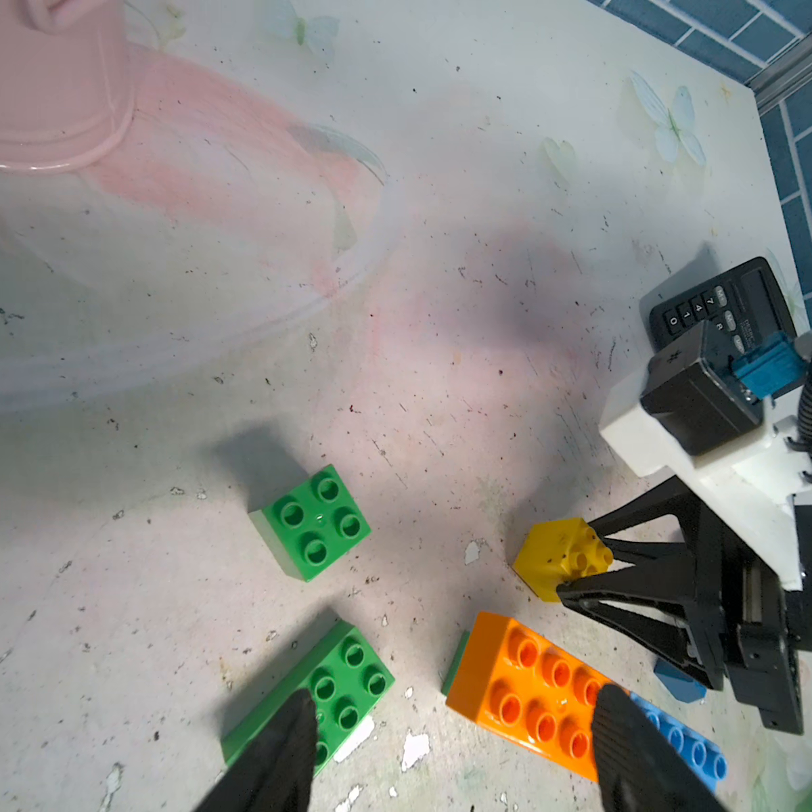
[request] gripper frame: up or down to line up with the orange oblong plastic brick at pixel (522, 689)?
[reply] down
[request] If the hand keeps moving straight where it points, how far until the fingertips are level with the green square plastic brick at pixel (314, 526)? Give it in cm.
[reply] 8.2
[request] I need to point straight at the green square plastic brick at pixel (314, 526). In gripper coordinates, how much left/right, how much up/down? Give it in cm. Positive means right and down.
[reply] -5.5, 2.2
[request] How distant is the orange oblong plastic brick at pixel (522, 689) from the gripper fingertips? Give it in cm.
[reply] 6.3
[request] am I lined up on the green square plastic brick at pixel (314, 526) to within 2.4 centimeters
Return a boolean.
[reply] false
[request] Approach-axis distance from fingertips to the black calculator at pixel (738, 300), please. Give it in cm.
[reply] 35.2
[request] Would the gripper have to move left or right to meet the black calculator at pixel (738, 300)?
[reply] right
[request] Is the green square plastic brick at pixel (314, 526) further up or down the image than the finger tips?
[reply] up
